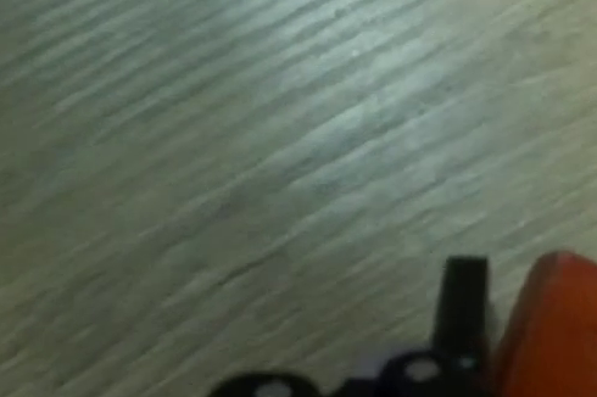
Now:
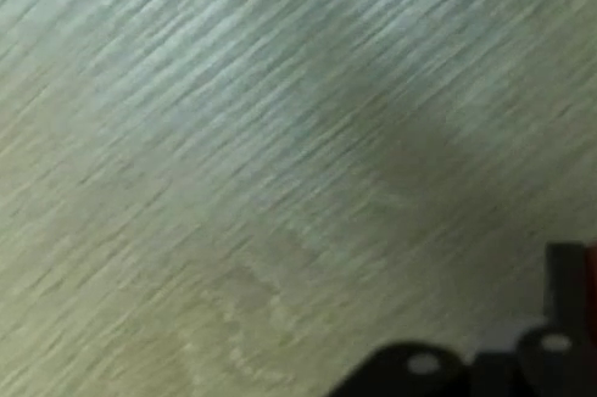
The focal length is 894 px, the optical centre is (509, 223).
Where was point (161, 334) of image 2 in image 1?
out of view
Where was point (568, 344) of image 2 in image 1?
on the gripper
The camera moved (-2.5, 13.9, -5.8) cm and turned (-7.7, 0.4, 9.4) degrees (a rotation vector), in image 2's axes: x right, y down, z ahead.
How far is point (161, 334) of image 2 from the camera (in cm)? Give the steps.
Same point in image 1: out of view, so can't triangulate
Depth by eye: about 24.6 cm
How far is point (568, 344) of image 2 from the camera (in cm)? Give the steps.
Same point in image 1: it moves with the camera, so can't triangulate
Depth by eye: about 12.6 cm
